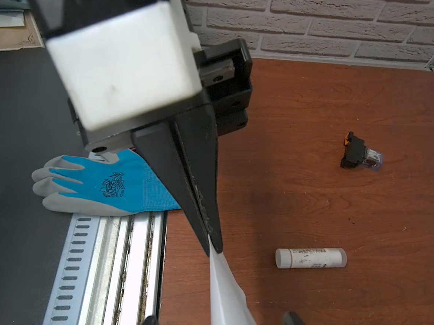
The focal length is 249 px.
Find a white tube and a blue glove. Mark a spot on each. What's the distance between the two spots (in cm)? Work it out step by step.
White tube: at (310, 258), depth ~ 34.9 cm
Blue glove: at (107, 186), depth ~ 37.5 cm
Gap across the image ~ 31.0 cm
Depth gap = 37.5 - 34.9 = 2.6 cm
Distance = sqrt(gap across the image**2 + depth gap**2) = sqrt(31.0**2 + 2.6**2) = 31.1 cm
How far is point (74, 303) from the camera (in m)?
0.316
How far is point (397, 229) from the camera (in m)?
0.412
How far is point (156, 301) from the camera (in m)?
0.334
